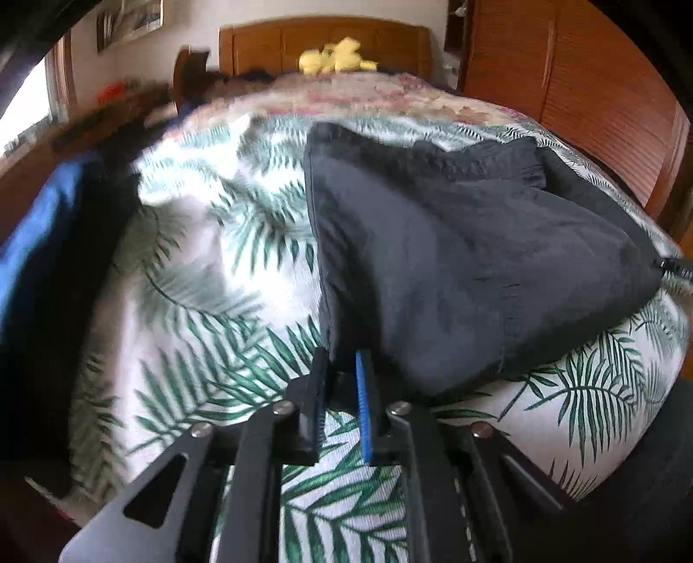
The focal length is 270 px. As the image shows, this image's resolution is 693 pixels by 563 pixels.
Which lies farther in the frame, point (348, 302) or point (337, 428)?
point (348, 302)

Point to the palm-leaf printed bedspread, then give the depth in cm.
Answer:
(208,312), 16.2 cm

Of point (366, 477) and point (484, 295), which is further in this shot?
point (484, 295)

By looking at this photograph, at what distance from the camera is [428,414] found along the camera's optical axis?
73 millimetres

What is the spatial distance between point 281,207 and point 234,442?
0.789 feet

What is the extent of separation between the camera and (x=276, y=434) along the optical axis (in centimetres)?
6.6

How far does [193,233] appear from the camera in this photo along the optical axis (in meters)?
0.215

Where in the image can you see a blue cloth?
(39, 243)

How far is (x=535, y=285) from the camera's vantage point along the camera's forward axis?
0.134 m

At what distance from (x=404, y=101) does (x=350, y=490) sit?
112.7cm

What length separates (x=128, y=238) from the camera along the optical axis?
0.685ft

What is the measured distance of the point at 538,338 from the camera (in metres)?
0.118

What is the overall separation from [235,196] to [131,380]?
0.694 ft

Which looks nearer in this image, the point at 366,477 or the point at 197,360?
the point at 366,477

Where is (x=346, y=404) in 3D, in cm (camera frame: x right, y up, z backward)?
(0.1, -5.4, -11.5)

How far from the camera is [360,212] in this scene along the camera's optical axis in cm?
17.4

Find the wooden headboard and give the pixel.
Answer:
[321, 40]

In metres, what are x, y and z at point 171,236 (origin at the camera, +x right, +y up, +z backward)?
(-0.164, 0.049, -0.212)

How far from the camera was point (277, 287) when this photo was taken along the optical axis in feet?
0.581

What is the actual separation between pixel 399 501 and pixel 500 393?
83 mm
